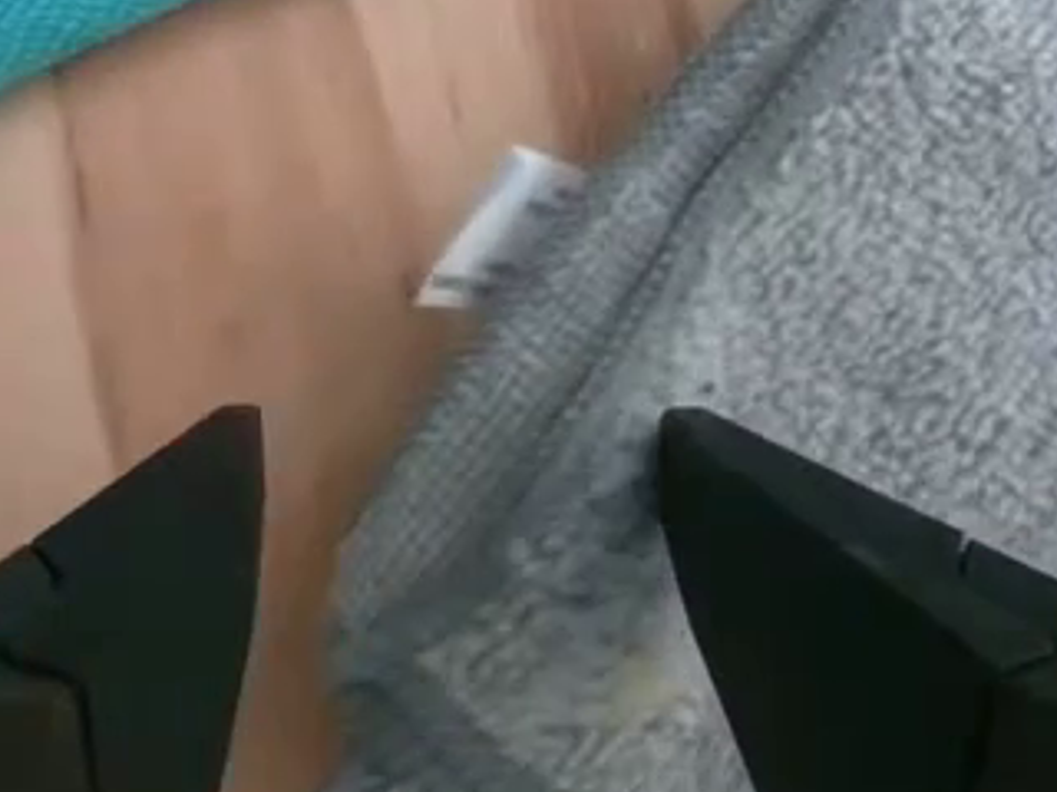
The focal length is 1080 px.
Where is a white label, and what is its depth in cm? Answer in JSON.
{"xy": [536, 186], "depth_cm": 13.5}
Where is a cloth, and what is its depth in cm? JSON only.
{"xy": [1012, 226], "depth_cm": 12.2}
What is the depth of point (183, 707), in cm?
7.7
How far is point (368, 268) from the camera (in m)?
0.13
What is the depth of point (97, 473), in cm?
12.6
